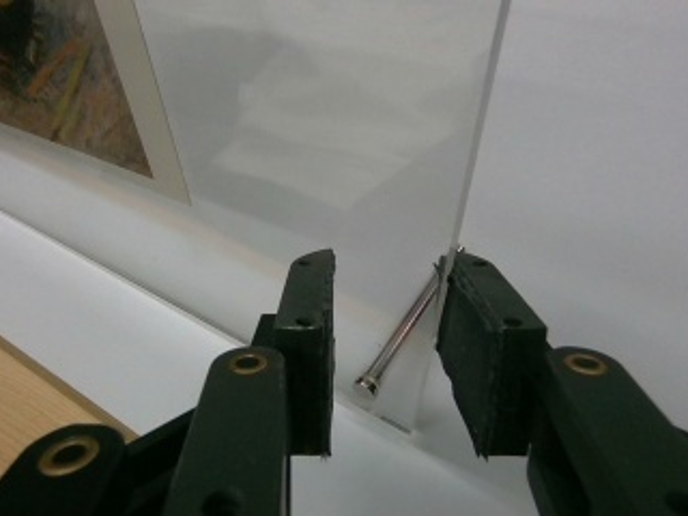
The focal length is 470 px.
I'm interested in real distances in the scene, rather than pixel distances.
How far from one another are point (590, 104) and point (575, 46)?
1.87 inches

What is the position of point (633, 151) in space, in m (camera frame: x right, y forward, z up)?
(0.119, 0.190, 0.044)

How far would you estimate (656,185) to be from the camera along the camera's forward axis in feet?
0.58

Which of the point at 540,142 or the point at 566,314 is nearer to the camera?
the point at 566,314

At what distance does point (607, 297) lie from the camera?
153 millimetres

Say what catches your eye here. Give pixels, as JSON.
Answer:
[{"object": "pin", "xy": [409, 323]}]

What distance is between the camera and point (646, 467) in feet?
0.17

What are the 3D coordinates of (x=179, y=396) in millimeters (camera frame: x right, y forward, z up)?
(-55, 156, -46)

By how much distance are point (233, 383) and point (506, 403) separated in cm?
4.4

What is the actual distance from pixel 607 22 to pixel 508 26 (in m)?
0.05

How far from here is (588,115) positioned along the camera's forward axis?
8.08 inches

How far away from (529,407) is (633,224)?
12.4 cm

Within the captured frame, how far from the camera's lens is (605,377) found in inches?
2.67

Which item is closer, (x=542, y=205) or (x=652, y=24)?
(x=542, y=205)

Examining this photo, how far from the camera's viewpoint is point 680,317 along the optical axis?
146 mm

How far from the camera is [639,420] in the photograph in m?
0.06

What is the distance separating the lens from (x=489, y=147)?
200mm

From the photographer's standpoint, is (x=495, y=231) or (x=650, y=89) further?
(x=650, y=89)
